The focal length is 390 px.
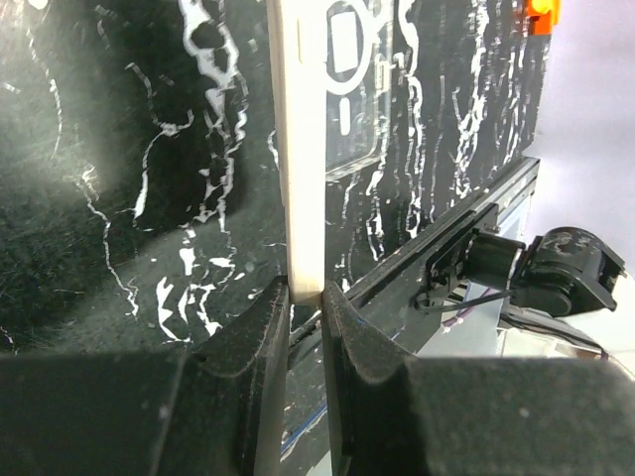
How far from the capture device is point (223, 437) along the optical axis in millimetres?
50

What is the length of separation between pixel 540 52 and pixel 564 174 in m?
0.212

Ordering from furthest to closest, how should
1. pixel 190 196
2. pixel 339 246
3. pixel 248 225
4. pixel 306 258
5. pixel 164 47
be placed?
pixel 339 246 → pixel 248 225 → pixel 190 196 → pixel 164 47 → pixel 306 258

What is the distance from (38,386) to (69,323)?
14.2 cm

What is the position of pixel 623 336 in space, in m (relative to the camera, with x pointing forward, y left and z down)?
(0.381, -0.311, 0.095)

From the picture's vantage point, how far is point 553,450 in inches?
1.15

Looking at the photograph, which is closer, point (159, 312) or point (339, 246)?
point (159, 312)

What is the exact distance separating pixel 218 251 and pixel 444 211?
28.5 cm

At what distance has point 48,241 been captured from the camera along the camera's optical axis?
0.139m

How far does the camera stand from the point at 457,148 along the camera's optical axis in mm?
394

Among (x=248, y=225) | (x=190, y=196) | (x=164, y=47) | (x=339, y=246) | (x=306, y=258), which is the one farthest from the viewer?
(x=339, y=246)

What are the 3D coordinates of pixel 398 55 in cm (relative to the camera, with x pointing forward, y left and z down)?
(27.4, -6.2, -13.2)

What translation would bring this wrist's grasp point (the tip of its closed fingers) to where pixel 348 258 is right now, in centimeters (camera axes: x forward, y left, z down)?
(14.3, -3.1, -0.5)

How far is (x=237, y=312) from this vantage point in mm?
221

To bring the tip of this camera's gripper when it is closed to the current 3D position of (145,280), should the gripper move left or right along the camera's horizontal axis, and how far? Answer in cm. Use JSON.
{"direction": "left", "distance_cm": 7.1}

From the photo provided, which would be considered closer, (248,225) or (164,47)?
(164,47)

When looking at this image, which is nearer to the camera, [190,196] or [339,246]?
[190,196]

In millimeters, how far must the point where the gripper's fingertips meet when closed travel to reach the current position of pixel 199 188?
73

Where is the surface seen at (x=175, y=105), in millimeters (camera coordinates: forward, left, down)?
(162, 57, -57)

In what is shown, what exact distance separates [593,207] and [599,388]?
738 mm

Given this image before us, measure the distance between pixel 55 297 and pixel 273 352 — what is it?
0.110 meters

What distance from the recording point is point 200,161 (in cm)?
17.8

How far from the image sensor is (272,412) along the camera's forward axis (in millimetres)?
78

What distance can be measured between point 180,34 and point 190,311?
126 mm

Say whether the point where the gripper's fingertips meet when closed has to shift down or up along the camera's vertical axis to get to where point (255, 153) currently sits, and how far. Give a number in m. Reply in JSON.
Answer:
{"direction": "up", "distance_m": 0.064}

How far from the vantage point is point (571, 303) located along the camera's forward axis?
14.96 inches

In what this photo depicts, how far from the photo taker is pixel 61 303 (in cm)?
14.8
